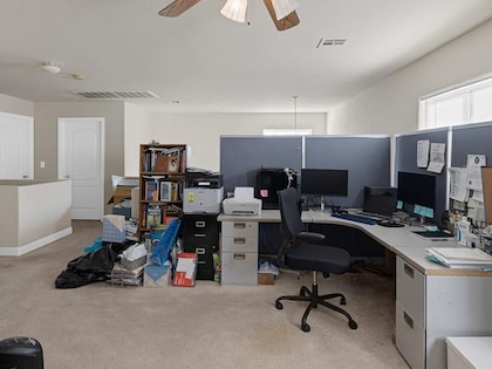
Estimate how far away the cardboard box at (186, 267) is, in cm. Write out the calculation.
Opposite edges: (186, 252), (183, 287)
Physical size: about 36.3 cm
Size in the image = sqrt((186 - 183)^2 + (287 - 252)^2) = 35 px
Focal length: about 310 px
Distance = focal length * physical size / size in the image = 310 * 36.3 / 35 = 321.5 cm
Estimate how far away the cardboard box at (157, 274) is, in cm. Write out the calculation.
Opposite edges: (143, 275), (171, 275)
Physical size: about 29.9 cm
Size in the image = 171 - 143 = 28 px
Distance = focal length * physical size / size in the image = 310 * 29.9 / 28 = 331.0 cm
